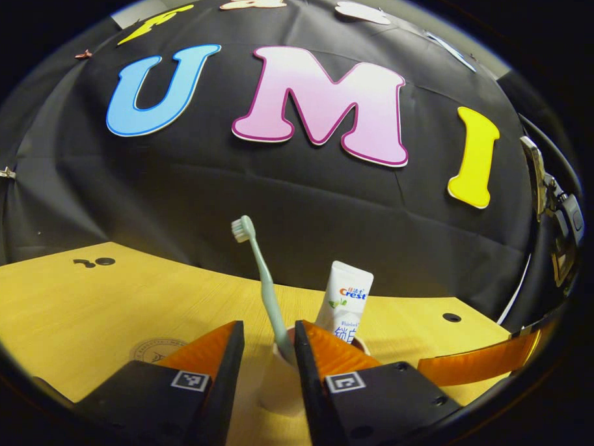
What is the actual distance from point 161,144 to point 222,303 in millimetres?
398

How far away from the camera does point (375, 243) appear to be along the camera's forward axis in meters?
0.43

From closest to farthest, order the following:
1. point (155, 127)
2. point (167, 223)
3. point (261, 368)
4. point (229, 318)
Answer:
1. point (261, 368)
2. point (229, 318)
3. point (155, 127)
4. point (167, 223)

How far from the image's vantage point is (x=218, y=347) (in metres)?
0.09

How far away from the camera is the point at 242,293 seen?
0.40 metres

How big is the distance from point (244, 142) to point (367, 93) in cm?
29.5

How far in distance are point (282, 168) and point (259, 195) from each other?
7.4 centimetres

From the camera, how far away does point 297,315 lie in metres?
0.35

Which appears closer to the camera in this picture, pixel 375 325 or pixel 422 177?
pixel 375 325

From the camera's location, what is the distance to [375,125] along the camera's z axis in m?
0.37

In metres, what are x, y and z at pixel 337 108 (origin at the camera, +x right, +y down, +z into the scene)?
(0.089, -0.260, 0.356)

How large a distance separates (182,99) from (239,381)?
0.56 metres

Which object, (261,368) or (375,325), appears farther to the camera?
(375,325)

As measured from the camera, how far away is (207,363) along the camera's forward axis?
0.07 metres

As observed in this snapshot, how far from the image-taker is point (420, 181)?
1.302ft

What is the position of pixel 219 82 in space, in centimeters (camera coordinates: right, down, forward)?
(-15.0, -34.4, 32.4)

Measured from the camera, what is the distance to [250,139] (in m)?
0.36

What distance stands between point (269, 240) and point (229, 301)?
0.16 m

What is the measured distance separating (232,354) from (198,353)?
0.02 m

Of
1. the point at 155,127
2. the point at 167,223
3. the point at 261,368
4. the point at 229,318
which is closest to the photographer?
the point at 261,368

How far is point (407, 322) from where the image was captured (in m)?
0.35

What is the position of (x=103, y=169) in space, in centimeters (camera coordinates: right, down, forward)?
(-49.6, -17.0, 34.8)

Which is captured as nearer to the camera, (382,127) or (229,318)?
(229,318)
